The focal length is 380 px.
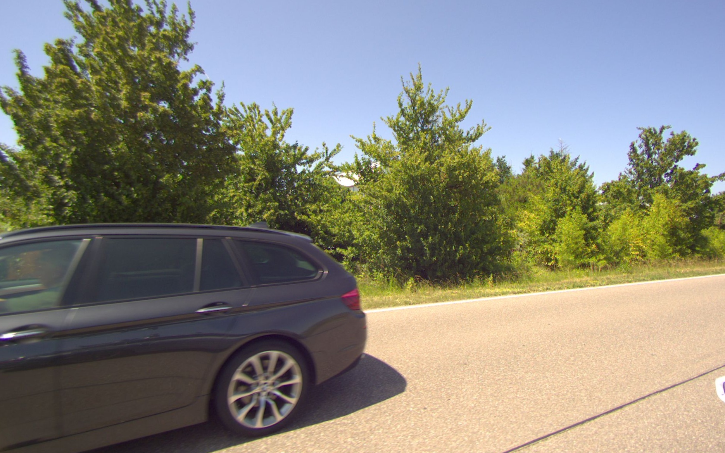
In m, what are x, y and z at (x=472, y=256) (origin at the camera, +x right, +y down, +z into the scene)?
(3.83, 1.02, 13.32)

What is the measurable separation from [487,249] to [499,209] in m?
8.37

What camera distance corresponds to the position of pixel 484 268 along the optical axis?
14.4 meters

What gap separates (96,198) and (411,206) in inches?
337

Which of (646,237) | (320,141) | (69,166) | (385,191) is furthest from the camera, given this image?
(646,237)

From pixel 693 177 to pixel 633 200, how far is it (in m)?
3.37

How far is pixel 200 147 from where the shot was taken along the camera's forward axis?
935 cm

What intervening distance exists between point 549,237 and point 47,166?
1947cm

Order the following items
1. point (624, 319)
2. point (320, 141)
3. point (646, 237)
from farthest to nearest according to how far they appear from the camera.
point (646, 237), point (320, 141), point (624, 319)

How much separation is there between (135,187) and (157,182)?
517 mm

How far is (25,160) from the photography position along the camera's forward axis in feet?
27.6

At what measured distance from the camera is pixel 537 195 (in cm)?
2203

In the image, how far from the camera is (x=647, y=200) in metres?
22.1

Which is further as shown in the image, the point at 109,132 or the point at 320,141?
the point at 320,141

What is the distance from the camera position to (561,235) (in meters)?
17.6

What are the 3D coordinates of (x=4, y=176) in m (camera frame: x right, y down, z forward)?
(-7.87, -1.05, 8.44)

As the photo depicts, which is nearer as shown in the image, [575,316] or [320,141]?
[575,316]

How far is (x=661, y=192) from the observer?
22669 millimetres

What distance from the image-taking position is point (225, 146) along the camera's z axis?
9773 millimetres

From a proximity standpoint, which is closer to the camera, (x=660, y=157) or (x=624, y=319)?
(x=624, y=319)

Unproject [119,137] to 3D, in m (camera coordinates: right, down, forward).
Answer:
(-5.98, -2.09, 9.43)

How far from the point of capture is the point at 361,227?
43.7 ft

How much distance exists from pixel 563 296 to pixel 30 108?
12410 millimetres
